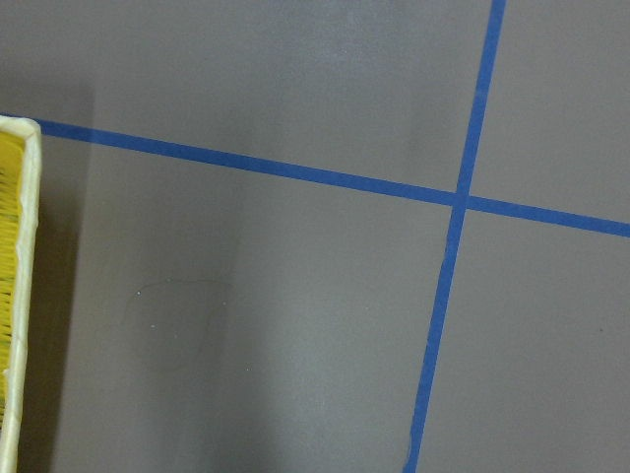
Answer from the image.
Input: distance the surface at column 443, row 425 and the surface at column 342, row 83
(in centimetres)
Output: 27.0 centimetres
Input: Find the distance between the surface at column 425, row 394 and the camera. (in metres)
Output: 0.349 metres
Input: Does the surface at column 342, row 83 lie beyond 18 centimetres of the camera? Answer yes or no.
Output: yes
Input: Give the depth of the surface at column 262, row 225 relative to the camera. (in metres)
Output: 0.336 metres
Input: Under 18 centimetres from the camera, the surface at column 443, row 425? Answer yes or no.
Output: no
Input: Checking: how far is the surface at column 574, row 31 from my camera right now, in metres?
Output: 0.335 metres
